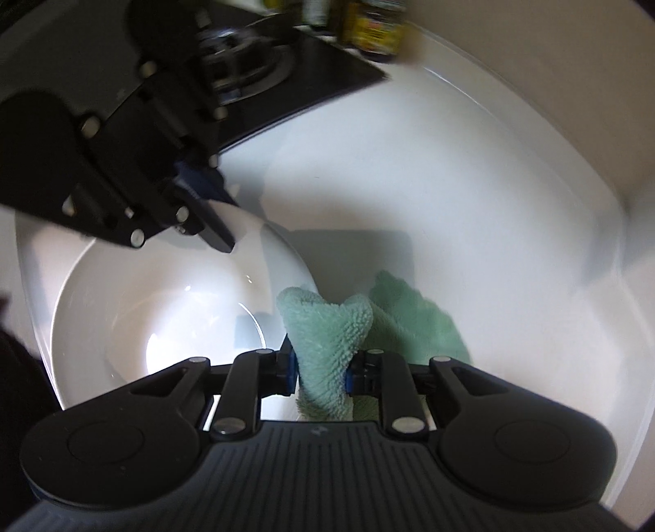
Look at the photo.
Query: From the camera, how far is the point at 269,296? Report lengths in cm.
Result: The depth is 19.7 cm.
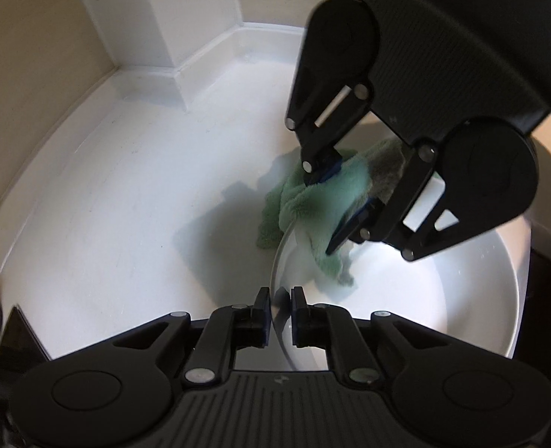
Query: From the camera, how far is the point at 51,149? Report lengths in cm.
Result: The depth is 37.6 cm.
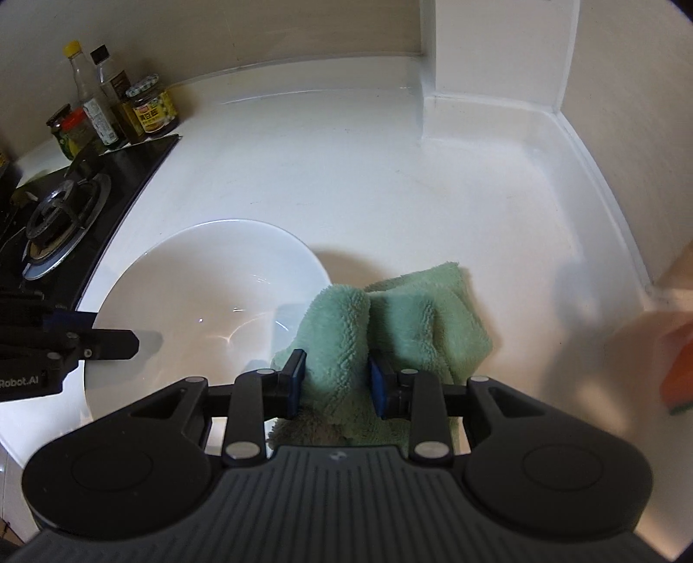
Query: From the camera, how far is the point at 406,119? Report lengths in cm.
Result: The depth is 37.6 cm.
